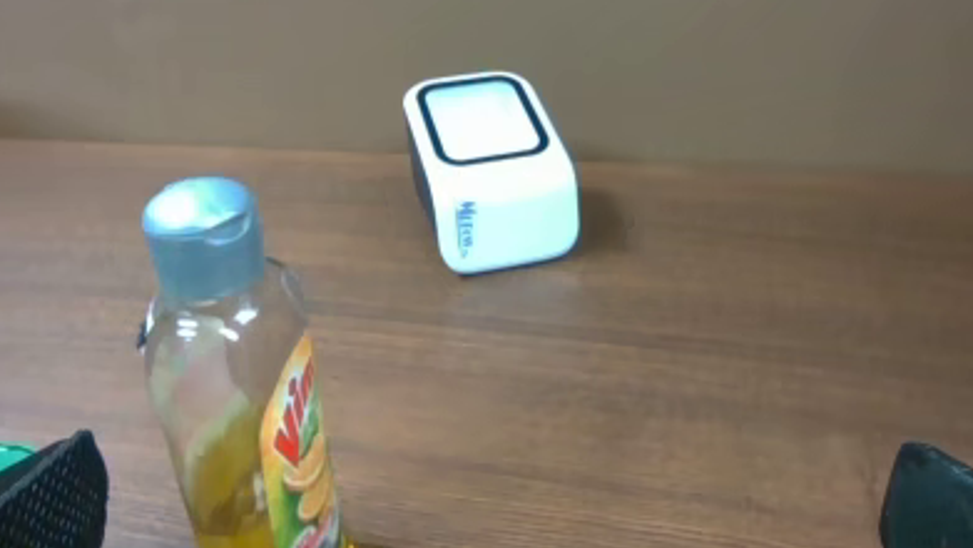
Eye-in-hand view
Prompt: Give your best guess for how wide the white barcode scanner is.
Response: Maybe 9.4 centimeters.

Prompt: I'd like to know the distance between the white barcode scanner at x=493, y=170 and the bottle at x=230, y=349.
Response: Looks like 27.2 centimeters.

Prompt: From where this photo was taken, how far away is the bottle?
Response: That's 22.6 centimeters.

